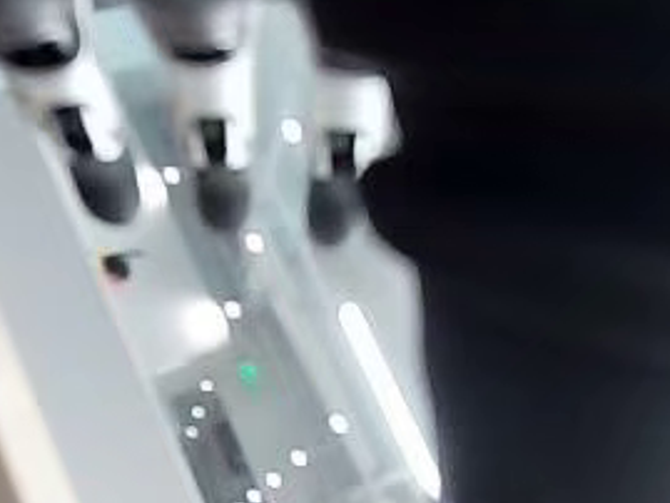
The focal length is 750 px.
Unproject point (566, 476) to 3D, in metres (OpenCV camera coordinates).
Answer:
(0.023, 0.022, 0.071)

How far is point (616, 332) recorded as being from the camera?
63 millimetres

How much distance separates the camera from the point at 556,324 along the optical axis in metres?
0.07

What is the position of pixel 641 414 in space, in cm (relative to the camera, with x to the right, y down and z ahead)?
(2.7, 1.4, 6.6)

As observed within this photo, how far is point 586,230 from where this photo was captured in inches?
2.48

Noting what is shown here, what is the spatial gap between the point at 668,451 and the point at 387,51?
44 millimetres

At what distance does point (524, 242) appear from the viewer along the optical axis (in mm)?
65

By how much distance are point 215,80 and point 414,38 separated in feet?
0.44

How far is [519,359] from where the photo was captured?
0.225 ft

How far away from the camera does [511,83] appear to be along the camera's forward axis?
0.06 metres

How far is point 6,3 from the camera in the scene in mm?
85

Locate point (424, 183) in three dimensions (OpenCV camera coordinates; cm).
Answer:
(0.8, -0.6, 7.1)

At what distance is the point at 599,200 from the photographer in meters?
0.06

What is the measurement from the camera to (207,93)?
196 mm
